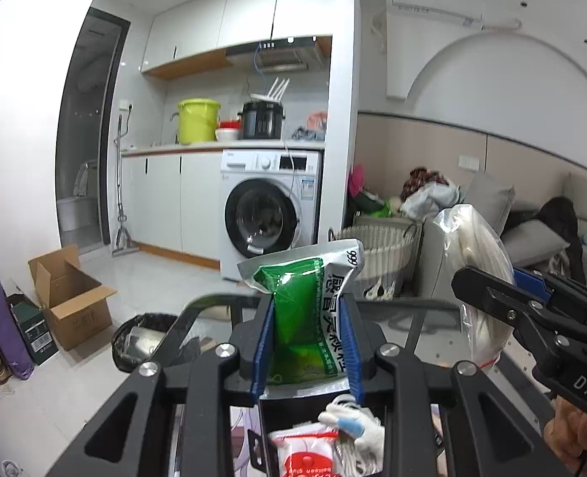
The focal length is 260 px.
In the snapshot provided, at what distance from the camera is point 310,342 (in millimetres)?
108

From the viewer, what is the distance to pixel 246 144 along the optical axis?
1464mm

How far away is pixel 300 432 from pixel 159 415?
0.21 metres

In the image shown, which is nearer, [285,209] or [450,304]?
[450,304]

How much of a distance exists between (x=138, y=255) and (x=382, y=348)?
2.31 meters

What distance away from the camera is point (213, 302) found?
0.60 metres

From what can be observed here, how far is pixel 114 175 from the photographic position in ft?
5.96

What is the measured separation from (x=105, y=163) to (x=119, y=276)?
992 mm

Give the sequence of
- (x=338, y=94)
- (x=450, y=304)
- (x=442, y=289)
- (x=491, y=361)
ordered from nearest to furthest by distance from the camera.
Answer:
(x=491, y=361)
(x=450, y=304)
(x=442, y=289)
(x=338, y=94)

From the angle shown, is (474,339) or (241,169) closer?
(474,339)

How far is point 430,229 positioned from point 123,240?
2.37 m

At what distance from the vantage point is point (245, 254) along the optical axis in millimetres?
1493

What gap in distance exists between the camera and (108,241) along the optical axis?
189.0 centimetres

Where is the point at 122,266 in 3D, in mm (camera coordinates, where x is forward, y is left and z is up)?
(1680, 1325, -223)

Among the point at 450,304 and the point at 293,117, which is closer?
the point at 450,304

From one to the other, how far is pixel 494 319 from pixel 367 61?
2075 mm

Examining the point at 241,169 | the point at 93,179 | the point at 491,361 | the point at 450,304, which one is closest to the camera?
the point at 491,361

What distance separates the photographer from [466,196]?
1.31 m

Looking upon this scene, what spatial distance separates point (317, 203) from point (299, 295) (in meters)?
1.34

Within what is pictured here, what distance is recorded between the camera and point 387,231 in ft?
4.72

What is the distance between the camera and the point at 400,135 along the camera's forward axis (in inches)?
65.72

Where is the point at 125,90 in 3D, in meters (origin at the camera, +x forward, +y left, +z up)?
(1.682, 1.526, 1.303)

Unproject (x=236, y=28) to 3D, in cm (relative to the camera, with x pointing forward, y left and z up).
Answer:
(143.3, 45.3, 155.2)
